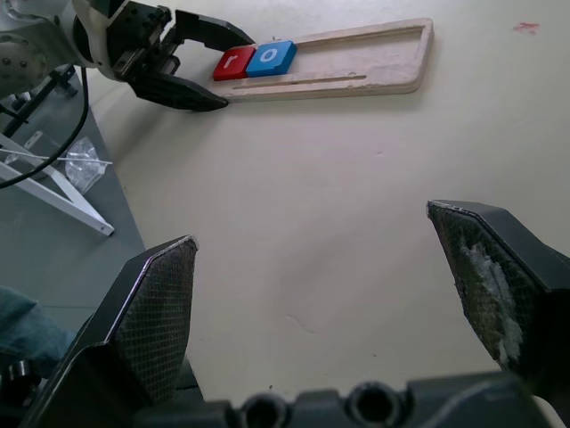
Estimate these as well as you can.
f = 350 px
Prompt: What's the distance between the surface at column 248, row 246 and the surface at column 371, row 358? Report lengths in centimeters. Return JSON.
Response: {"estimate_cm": 8.6}

Prompt: What depth does the camera see the surface at column 264, row 306 at? Report lengths in centimeters. Return JSON.
Response: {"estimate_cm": 17.2}

Prompt: Is the surface at column 265, row 240 less than 12cm from the camera? Return JSON.
Response: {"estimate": false}

Prompt: Can you see whether the surface at column 447, row 56 or the surface at column 480, row 207 is farther from the camera? Return JSON.
Response: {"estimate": "surface at column 447, row 56"}

Prompt: How far are the surface at column 135, row 40 and the surface at column 264, row 306 from each other? Report lengths in centimeters. Return JSON.
Response: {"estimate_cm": 23.2}

Prompt: Need depth of the surface at column 135, row 40 from the camera. Report lengths in centimeters. Return JSON.
Response: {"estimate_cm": 27.2}

Prompt: At what distance from the camera does the surface at column 371, row 358 appear? Report lengths in centimeters. Return JSON.
Response: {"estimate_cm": 14.1}

Prompt: Please tell me the depth of the surface at column 248, row 246 as seen from the camera. Report lengths in centimeters. Return JSON.
Response: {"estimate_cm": 19.5}

